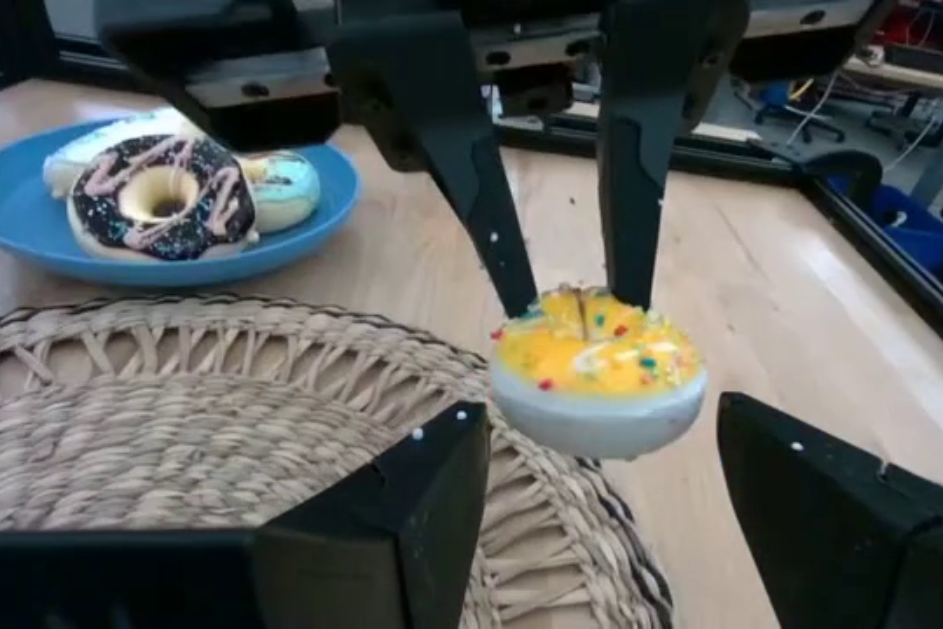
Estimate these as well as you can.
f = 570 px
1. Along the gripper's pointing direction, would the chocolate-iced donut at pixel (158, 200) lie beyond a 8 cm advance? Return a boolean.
true
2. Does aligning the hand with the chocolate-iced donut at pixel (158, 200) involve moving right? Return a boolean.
false
